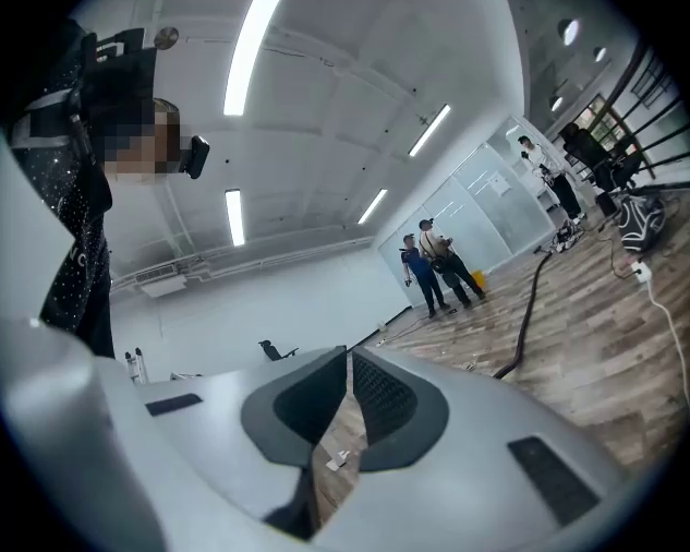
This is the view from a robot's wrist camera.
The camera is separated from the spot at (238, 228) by 2.43 m.
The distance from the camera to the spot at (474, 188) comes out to 2.95 m.
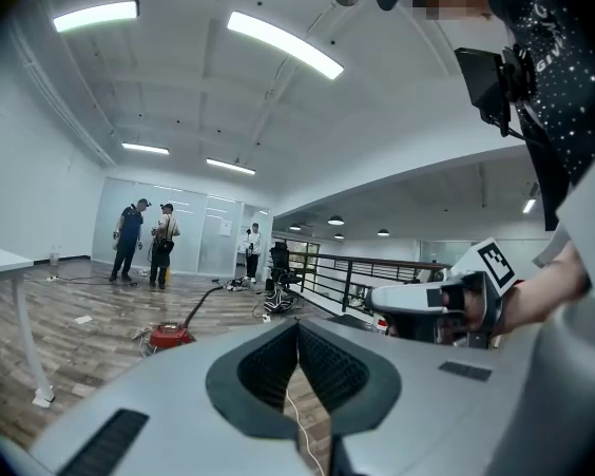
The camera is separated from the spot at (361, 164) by 2.49 m.
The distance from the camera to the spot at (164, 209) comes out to 2.55 m.
